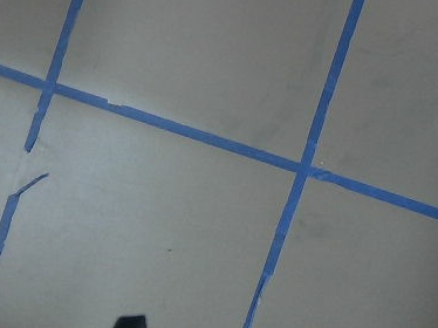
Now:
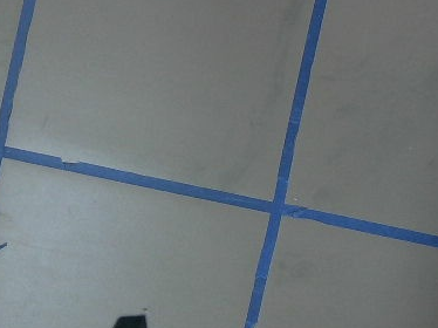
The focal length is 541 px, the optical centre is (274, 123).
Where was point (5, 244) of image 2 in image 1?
[46, 174]
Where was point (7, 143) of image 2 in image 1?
[59, 80]
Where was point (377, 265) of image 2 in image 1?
[392, 233]
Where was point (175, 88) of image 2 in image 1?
[219, 45]
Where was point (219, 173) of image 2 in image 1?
[252, 130]
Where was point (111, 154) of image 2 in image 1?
[154, 101]
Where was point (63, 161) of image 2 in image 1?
[109, 102]
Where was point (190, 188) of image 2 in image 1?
[224, 141]
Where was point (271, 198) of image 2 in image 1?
[298, 159]
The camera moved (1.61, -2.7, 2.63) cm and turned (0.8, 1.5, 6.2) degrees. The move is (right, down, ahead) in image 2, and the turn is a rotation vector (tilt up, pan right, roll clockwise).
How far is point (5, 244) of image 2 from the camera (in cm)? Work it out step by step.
Match in image 1: (46, 174)
Lens distortion: small
Without the rotation = (46, 174) rotated by (-0.8, -1.5, -6.2) degrees = (36, 208)
Parallax in y = 208 - 244 = -36 px
Pixels from centre = 208 - 123 = 85 px
Depth = (focal length * move down - pixels from centre * move ahead) / parallax = (541 * (-2.7) - 85 * 2.63) / (-36) = (-1460.7 - 223.55) / (-36) = -1684.25 / (-36) = 46.8 cm
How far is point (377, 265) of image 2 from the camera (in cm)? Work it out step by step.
Match in image 1: (392, 233)
Lens distortion: small
Without the rotation = (392, 233) rotated by (-0.8, -1.5, -6.2) degrees = (389, 228)
Parallax in y = 228 - 265 = -37 px
Pixels from centre = 228 - 123 = 105 px
Depth = (focal length * move down - pixels from centre * move ahead) / parallax = (541 * (-2.7) - 105 * 2.63) / (-37) = (-1460.7 - 276.15) / (-37) = -1736.85 / (-37) = 46.9 cm
